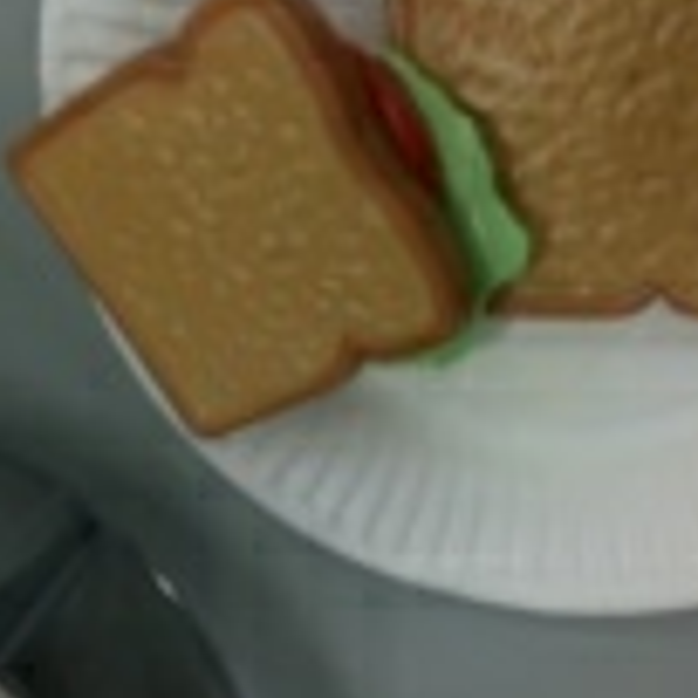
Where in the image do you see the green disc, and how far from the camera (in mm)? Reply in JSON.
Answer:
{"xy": [475, 208], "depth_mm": 217}

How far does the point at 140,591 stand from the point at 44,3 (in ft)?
0.54

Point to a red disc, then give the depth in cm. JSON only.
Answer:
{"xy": [393, 112], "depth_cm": 21.2}

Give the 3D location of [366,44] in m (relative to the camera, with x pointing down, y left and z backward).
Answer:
(-0.068, -0.004, -0.235)

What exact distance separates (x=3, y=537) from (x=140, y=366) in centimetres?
7.4

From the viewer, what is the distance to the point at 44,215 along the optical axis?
23.8cm

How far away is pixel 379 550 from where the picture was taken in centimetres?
26.4

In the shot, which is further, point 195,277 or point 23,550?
point 23,550

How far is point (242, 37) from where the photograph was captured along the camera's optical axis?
202 millimetres

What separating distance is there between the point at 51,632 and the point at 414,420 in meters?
0.12

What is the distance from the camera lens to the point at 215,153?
0.22 m

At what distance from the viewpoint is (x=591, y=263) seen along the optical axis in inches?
8.74

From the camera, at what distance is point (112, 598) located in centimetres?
30.2

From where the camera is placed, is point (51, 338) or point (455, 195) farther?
point (51, 338)

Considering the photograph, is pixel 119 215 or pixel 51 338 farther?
pixel 51 338

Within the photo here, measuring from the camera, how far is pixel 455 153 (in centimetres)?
21.5

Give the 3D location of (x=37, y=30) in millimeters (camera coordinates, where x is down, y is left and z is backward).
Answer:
(-77, 76, -261)

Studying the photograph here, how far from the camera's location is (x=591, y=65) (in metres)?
0.21

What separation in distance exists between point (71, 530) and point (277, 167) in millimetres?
144
